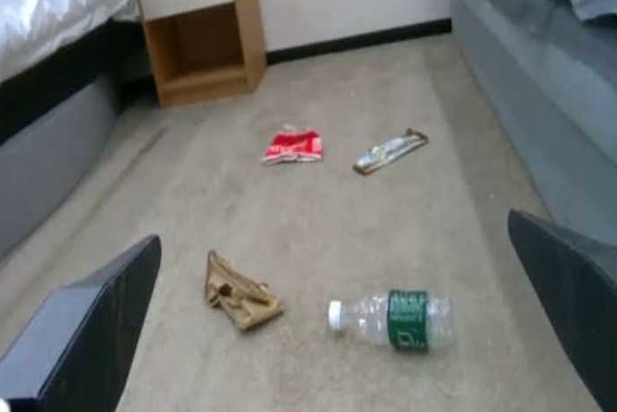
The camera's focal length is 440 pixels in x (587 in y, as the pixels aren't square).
[request] Find the distance between the bottle and the camera. Round it.
[reply] Approximately 60 centimetres
[request] Along whichever side is longest, how long is the bottle? Round it.
[reply] Approximately 18 centimetres
